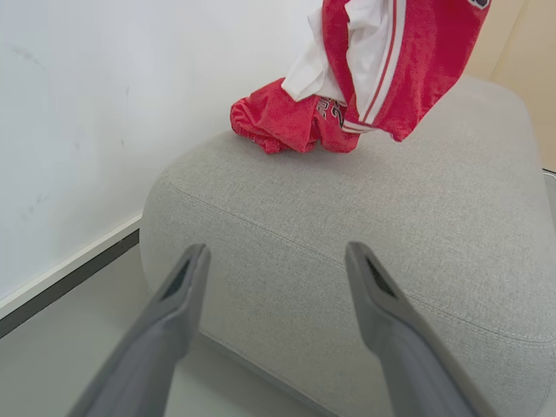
Input: Check: point (x=451, y=387) nearer than 79 mm to camera? Reply YES or NO.
Output: YES.
Input: Is point (x=173, y=50) more remote from the camera than point (x=503, y=302)? Reply YES or NO.
Output: YES.
Input: Say the depth of point (x=105, y=407).
Output: 58 mm.
